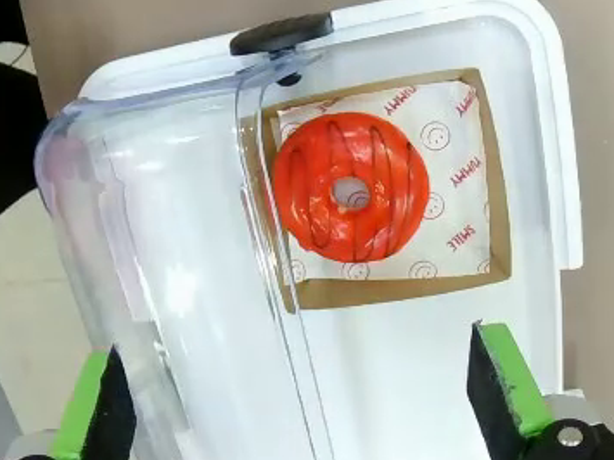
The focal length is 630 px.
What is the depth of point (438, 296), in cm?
40.2
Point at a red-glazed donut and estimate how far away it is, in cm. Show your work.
Pixel: (348, 144)
Opposite edges: (274, 187), (428, 187)
Span in the image = 428 - 274 = 154 px
Actual span: about 9.1 cm
Distance from the camera = focal length * actual span / span in the image = 630 * 9.1 / 154 = 37.2 cm
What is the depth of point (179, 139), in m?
0.404
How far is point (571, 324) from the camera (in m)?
0.394
